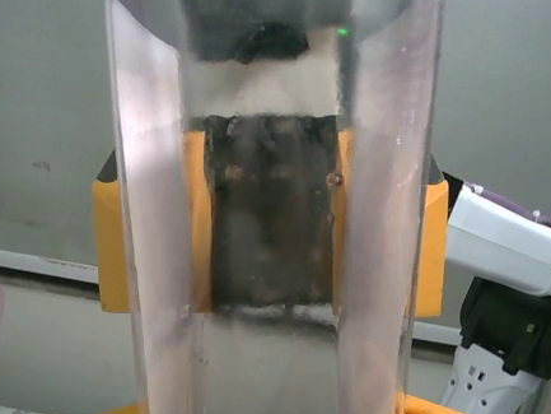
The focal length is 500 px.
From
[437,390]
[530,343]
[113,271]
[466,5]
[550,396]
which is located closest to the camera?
[113,271]

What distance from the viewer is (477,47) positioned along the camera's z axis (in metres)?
0.719

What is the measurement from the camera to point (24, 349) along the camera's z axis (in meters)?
0.873

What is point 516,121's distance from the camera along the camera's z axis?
742 millimetres

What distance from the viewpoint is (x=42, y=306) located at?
0.857 meters

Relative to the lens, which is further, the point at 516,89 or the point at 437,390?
the point at 437,390

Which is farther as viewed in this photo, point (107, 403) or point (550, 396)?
point (107, 403)

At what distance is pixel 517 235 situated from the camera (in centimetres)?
37.2

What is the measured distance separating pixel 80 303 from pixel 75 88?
363mm

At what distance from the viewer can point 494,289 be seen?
1.438ft

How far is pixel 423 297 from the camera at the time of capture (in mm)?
122

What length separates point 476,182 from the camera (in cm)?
76.2

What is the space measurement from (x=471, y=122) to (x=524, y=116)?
7.7 cm

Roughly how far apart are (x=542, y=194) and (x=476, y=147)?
12.8cm

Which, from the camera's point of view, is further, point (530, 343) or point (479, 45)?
point (479, 45)

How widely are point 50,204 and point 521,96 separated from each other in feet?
2.413

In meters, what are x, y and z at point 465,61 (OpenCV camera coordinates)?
(0.267, -0.204, 0.723)

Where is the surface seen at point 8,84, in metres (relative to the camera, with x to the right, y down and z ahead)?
(-0.408, -0.186, 0.757)

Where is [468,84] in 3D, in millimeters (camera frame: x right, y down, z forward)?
(275, -173, 730)

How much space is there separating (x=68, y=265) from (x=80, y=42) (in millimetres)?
352

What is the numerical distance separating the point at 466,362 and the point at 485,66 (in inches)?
17.92

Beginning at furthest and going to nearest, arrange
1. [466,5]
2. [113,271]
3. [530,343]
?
[466,5]
[530,343]
[113,271]

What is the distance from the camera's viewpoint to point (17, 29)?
74.0 centimetres
